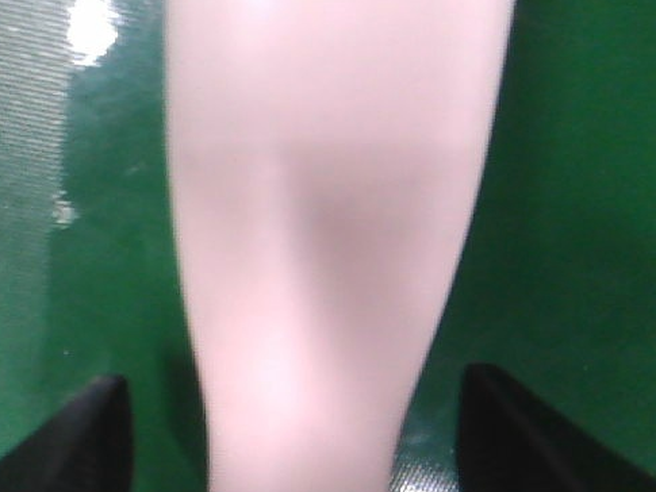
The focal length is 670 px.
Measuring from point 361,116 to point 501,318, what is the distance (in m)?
0.090

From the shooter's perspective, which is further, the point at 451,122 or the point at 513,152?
the point at 513,152

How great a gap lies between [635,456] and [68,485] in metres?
0.140

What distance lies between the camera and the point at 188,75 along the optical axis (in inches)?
3.27

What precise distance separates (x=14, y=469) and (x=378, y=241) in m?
0.056

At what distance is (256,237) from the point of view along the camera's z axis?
3.30 inches

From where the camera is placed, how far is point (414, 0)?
3.13 inches

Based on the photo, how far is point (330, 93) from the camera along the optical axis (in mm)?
80

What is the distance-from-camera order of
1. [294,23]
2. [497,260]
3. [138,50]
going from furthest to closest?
[497,260] > [138,50] > [294,23]

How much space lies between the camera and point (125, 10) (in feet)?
0.424

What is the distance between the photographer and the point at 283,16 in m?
0.078

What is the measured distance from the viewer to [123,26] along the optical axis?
0.427 ft

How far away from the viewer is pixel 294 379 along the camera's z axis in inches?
3.38

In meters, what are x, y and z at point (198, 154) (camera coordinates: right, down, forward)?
(-0.017, -0.012, 0.085)

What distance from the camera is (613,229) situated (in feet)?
0.501

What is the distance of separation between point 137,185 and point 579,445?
9.6cm

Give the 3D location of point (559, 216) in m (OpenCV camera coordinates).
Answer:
(0.051, -0.006, 0.151)

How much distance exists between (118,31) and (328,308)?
7.9 centimetres

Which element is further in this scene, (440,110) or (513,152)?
(513,152)

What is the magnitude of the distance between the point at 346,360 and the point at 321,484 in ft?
0.060

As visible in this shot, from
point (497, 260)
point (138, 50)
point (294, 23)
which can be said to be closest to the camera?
point (294, 23)

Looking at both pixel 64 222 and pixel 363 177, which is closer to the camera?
pixel 363 177

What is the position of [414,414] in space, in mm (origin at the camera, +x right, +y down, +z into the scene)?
(21, 40, 162)
